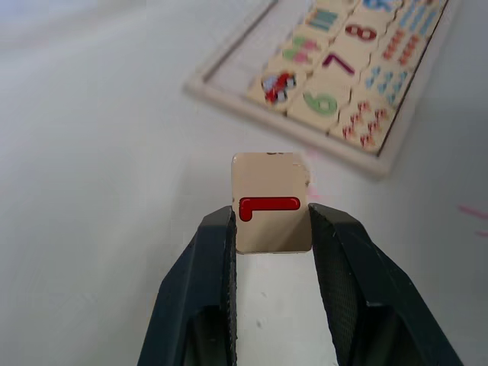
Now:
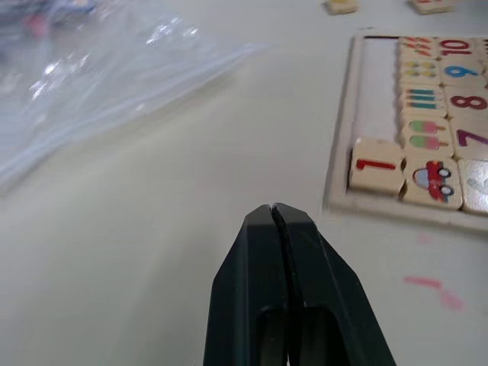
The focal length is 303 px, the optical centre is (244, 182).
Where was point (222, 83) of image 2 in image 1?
out of view
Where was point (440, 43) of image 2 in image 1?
out of view
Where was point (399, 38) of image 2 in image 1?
out of view
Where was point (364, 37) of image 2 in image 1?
out of view
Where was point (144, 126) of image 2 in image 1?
[70, 27]
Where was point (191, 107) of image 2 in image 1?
[121, 12]
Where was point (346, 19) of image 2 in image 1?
out of view
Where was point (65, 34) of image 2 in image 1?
out of view
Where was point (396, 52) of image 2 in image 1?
out of view
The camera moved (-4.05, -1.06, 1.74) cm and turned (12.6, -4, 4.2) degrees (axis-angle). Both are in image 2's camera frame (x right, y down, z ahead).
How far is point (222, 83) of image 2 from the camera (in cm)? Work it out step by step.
Same point in image 1: out of view, so can't triangulate
Depth ≈ 24.5 cm
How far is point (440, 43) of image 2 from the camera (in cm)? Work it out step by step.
Same point in image 1: out of view, so can't triangulate
Depth ≈ 24.5 cm
